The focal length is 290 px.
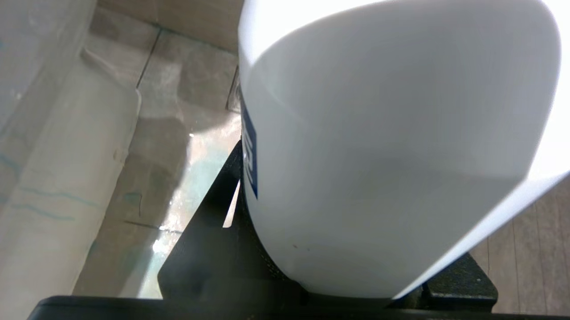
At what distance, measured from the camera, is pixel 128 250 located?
1.480 ft

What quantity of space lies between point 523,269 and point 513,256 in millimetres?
33

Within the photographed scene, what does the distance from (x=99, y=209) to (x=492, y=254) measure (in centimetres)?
77.9

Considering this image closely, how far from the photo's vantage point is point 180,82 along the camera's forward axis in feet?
1.920

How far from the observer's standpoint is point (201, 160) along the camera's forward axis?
1.749ft

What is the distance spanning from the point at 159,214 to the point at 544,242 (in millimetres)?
858

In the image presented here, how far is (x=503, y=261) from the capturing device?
2.038 feet

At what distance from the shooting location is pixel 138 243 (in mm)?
458

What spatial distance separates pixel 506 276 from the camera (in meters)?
0.610

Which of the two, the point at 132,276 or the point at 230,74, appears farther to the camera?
the point at 230,74

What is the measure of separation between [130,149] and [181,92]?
0.150 metres

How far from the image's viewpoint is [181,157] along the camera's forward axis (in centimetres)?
53.0

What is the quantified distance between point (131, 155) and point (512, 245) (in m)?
0.827

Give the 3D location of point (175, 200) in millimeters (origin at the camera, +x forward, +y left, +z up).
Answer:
(497, 193, -69)

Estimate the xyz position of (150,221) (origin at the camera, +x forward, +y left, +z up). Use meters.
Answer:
(0.476, 0.227, -0.101)

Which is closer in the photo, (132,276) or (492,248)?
(132,276)

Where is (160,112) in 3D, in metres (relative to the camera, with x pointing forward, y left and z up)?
(0.556, 0.246, 0.094)

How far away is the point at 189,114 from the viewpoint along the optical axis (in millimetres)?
564

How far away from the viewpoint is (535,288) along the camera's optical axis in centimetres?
61.8

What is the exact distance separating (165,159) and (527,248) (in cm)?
81.4
